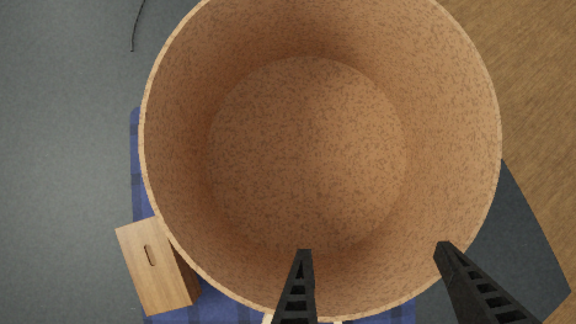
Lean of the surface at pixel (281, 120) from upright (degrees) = 90
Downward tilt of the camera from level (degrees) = 87
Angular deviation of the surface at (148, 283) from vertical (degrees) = 90
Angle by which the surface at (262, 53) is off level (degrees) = 89
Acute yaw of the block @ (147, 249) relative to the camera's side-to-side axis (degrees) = 70
